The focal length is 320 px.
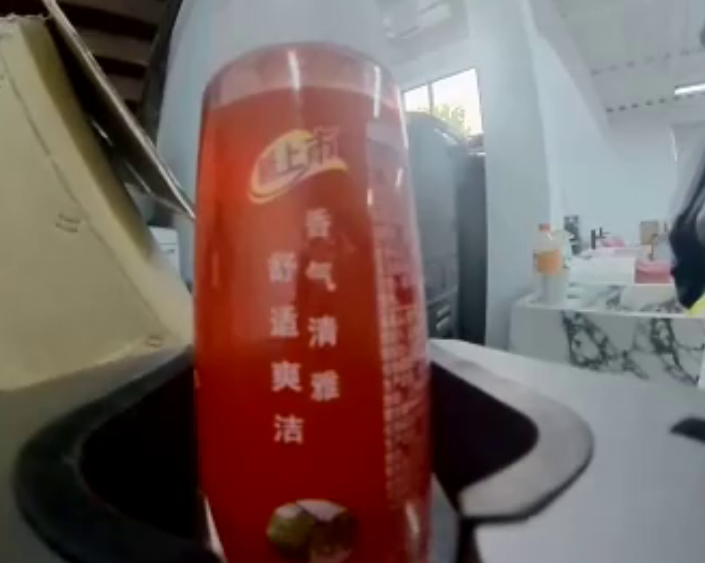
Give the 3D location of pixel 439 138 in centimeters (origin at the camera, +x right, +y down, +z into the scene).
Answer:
(28.9, -44.2, 95.1)

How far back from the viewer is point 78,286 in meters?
0.222

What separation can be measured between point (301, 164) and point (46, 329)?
0.983ft

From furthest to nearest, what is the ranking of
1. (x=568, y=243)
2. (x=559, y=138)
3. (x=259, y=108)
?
(x=559, y=138) → (x=568, y=243) → (x=259, y=108)

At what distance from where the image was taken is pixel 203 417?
0.082m

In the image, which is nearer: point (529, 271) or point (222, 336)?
point (222, 336)

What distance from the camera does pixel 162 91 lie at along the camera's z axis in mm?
1630

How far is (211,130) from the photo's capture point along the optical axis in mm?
76

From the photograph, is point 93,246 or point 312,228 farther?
point 93,246

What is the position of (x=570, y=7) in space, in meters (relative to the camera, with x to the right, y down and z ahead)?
(1.917, -2.075, 1.808)

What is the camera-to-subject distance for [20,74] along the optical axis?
0.125 m

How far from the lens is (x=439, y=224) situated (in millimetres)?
1016

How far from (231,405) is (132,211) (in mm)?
244

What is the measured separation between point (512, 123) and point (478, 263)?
0.569 metres

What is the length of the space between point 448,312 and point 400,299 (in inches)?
42.60

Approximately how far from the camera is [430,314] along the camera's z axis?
1021 mm

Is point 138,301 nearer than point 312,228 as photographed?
No

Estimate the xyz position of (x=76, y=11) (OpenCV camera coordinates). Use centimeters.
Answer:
(-145.8, -133.4, 92.7)

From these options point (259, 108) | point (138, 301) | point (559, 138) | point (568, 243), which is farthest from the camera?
point (559, 138)

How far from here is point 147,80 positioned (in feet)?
5.013

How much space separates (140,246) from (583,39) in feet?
12.570

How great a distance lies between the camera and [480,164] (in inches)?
48.32

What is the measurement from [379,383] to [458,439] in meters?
0.029
